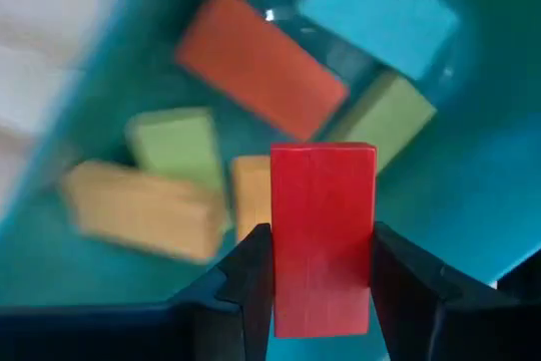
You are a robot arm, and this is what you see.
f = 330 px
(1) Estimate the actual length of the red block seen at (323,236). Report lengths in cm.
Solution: 6 cm.
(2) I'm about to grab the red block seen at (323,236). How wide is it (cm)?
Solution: Looks like 3 cm.
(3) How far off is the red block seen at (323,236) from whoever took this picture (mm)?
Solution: Somewhere near 93 mm.
